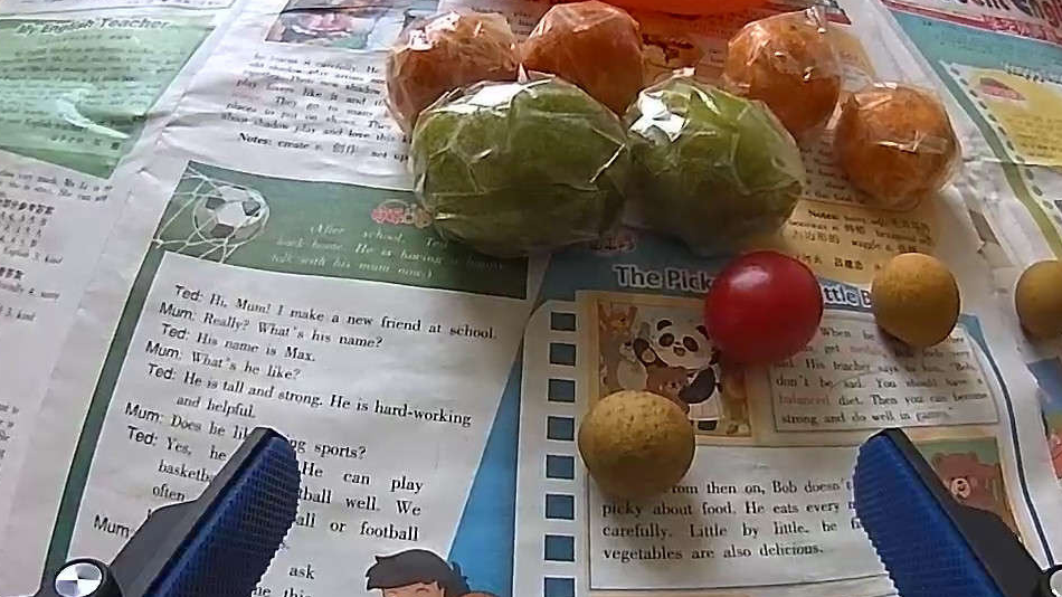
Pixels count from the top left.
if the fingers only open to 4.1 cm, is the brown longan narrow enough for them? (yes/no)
yes
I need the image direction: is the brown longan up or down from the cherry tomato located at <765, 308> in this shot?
down
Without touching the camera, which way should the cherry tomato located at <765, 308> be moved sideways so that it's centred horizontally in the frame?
left
